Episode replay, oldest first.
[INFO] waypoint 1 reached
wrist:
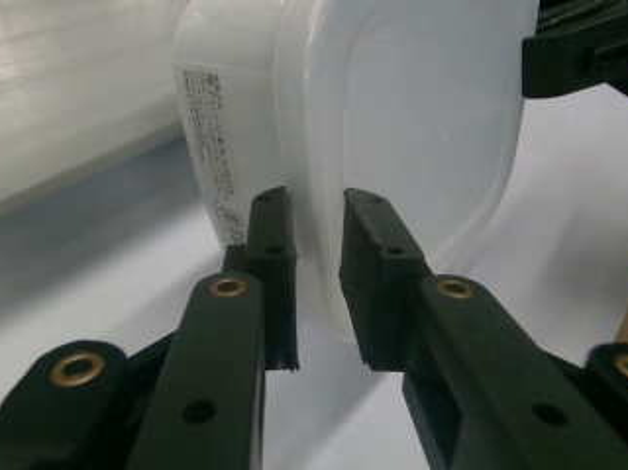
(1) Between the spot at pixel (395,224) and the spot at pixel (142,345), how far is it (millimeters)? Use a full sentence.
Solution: The distance of the spot at pixel (142,345) from the spot at pixel (395,224) is about 123 millimeters.
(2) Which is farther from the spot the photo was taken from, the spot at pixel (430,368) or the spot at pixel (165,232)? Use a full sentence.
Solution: From the camera's viewpoint, the farther of the spot at pixel (430,368) and the spot at pixel (165,232) is the spot at pixel (165,232).
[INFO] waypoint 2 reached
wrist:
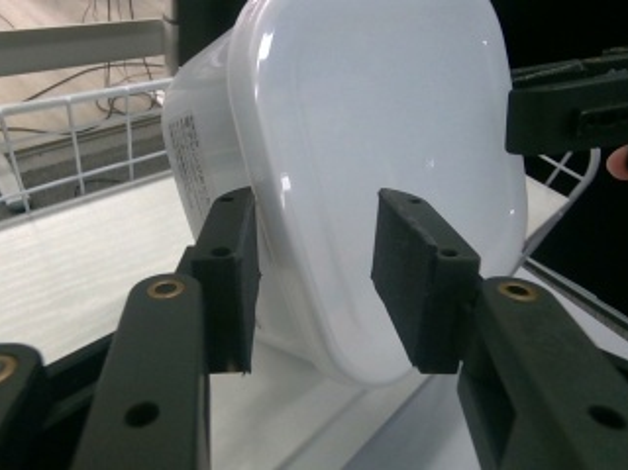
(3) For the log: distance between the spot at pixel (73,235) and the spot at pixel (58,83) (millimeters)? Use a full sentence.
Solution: The spot at pixel (58,83) lies at a distance from the spot at pixel (73,235) of about 1967 millimeters.
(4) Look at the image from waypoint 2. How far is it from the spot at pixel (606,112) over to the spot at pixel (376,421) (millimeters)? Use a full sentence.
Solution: The real-world distance between the spot at pixel (606,112) and the spot at pixel (376,421) is approximately 282 millimeters.
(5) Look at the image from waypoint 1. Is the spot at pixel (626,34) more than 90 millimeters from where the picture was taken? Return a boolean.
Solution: true
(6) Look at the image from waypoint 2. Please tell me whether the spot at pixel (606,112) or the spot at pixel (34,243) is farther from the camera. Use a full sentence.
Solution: Out of the spot at pixel (606,112) and the spot at pixel (34,243), the one further from the camera is the spot at pixel (34,243).
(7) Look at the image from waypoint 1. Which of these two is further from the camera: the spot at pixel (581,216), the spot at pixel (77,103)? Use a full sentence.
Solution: In terms of distance to the camera, between the spot at pixel (581,216) and the spot at pixel (77,103) the larger belongs to the spot at pixel (581,216).
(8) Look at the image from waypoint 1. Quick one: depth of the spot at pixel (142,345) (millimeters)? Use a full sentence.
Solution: The camera is separated from the spot at pixel (142,345) by 167 millimeters.
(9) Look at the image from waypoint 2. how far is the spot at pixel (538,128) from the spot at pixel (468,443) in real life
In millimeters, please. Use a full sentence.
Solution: The 3D distance between the spot at pixel (468,443) and the spot at pixel (538,128) comes to 310 millimeters.
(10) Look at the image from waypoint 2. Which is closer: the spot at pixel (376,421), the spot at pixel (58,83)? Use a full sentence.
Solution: From the camera's viewpoint, the closer of the spot at pixel (376,421) and the spot at pixel (58,83) is the spot at pixel (376,421).
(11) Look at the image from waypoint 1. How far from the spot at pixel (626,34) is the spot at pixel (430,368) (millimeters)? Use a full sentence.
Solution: From the spot at pixel (430,368) to the spot at pixel (626,34) it is 142 millimeters.
